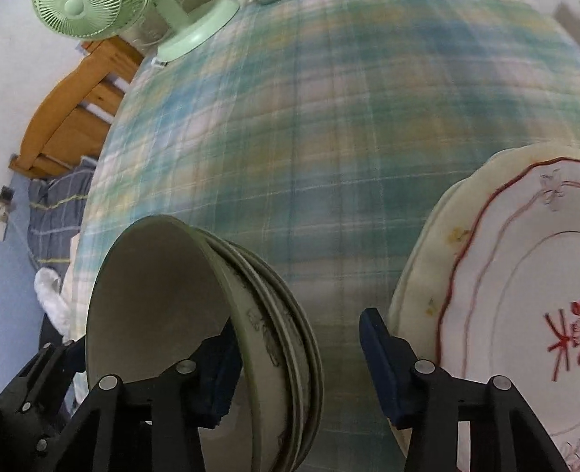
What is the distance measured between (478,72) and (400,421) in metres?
0.253

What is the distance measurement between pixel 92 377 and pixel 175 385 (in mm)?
89

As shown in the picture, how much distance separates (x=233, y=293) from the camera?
7.4 cm

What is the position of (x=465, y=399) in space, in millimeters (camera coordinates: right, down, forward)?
(52, 49, 58)

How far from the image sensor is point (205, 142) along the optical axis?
0.248 m

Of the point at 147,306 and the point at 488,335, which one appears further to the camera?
the point at 147,306

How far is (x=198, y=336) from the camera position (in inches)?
5.23

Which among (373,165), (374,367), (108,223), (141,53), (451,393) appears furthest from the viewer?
(141,53)

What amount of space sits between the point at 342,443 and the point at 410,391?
0.352ft

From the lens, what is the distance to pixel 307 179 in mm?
191

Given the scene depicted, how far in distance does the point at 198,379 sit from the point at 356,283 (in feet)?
0.366

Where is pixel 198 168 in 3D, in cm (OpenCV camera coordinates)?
(-8.6, -6.4, 24.1)

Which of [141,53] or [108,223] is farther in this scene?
[141,53]

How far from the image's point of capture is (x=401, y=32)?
199mm

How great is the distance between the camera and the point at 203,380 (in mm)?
72

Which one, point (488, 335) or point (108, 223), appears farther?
point (108, 223)

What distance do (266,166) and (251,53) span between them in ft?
0.578

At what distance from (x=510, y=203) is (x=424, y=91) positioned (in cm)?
13.0

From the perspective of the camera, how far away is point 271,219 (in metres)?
0.194

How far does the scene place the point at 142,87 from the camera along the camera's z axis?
37.1 cm

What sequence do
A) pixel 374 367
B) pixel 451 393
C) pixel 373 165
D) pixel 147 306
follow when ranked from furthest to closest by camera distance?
1. pixel 373 165
2. pixel 147 306
3. pixel 374 367
4. pixel 451 393

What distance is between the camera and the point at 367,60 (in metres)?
0.203

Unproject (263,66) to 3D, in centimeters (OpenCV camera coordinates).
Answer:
(-3.1, -18.2, 25.2)
